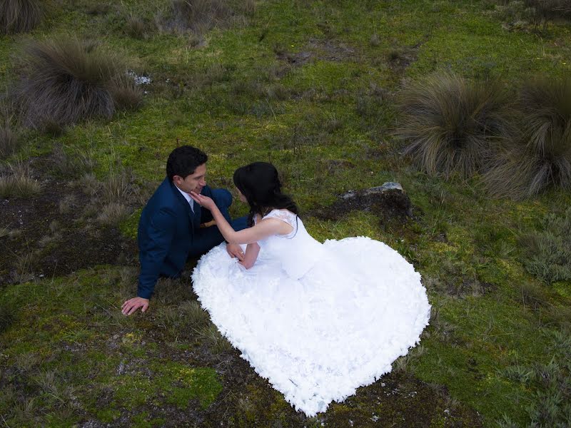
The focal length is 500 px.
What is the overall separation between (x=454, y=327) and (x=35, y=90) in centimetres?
597

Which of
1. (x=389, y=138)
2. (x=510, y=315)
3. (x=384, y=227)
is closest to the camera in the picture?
(x=510, y=315)

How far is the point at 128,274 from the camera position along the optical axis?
4.34 m

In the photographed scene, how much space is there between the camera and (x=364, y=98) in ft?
23.6

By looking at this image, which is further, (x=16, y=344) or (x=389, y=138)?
(x=389, y=138)

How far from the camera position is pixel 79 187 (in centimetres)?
558

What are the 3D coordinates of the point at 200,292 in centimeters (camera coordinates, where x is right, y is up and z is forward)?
(-70, -64, 415)

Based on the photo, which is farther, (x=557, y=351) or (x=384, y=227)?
(x=384, y=227)

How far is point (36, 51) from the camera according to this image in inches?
270

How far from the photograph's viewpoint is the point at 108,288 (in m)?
4.26

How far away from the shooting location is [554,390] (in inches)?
133

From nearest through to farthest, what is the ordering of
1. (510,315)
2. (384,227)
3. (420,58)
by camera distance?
(510,315) < (384,227) < (420,58)

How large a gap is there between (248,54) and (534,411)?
6762mm

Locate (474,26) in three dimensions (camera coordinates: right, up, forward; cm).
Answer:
(342, 340, 909)

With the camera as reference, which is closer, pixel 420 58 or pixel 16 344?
pixel 16 344

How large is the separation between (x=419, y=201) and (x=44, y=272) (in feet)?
12.3

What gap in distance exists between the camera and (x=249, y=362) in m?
3.63

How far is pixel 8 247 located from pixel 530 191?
5.33m

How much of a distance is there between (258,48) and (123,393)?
653 centimetres

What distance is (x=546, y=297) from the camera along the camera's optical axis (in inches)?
169

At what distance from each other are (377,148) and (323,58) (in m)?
2.62

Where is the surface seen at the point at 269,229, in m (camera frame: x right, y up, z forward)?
(-0.12, -0.11, 3.64)

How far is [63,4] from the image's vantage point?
942 cm
